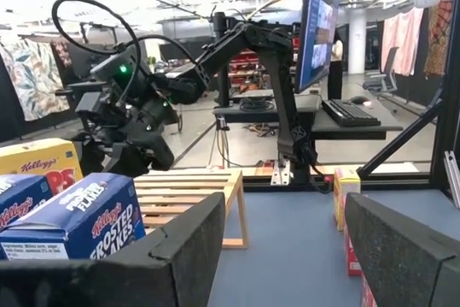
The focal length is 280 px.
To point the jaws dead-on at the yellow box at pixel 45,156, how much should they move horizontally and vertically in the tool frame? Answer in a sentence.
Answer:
To line the gripper up with the yellow box at pixel 45,156 in its own frame, it should move 9.9 inches left and 2.0 inches down.
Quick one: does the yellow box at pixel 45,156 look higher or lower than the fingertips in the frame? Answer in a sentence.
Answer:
In the frame, the yellow box at pixel 45,156 appears higher than the fingertips.
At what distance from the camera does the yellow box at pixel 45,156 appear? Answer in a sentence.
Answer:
The yellow box at pixel 45,156 lies at roughly 12.1 inches from the camera.
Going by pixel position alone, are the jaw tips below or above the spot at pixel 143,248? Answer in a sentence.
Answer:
The jaw tips appear above the spot at pixel 143,248 in the frame.
